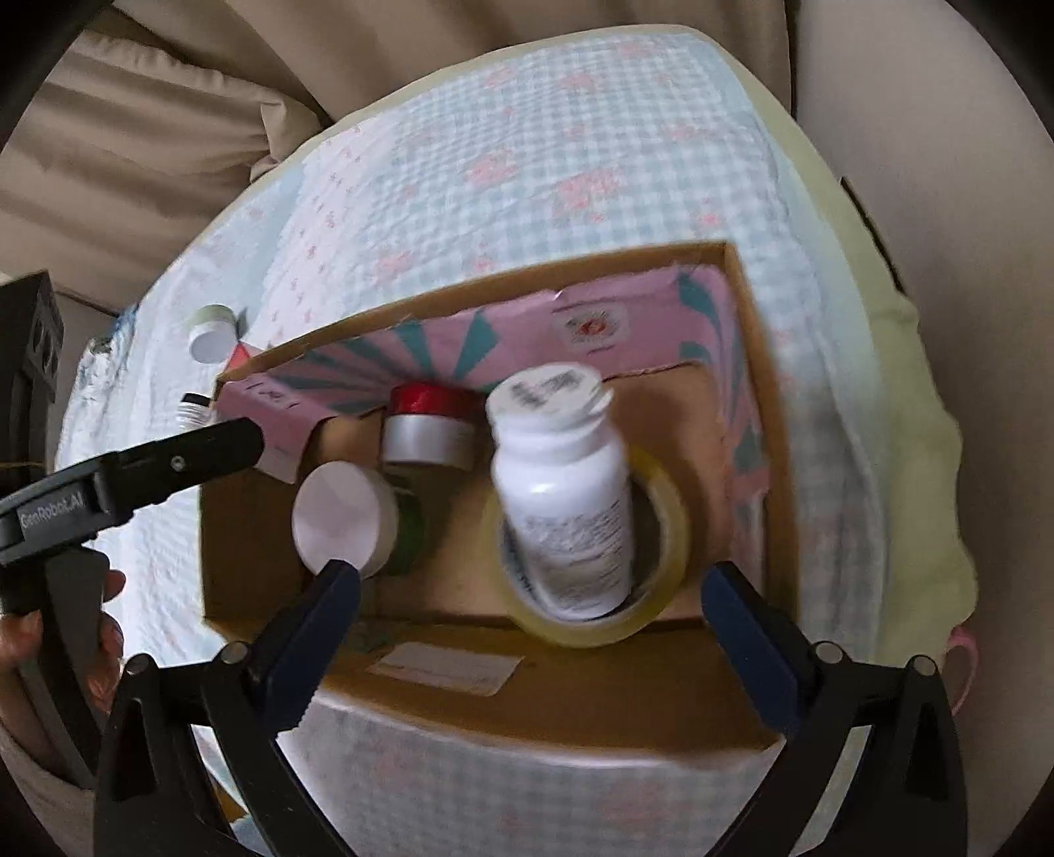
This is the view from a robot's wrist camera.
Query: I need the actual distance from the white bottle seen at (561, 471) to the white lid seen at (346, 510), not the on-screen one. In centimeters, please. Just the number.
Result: 12.8
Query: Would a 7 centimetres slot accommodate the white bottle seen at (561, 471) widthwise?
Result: Yes.
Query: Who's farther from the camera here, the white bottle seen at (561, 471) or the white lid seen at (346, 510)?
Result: white lid
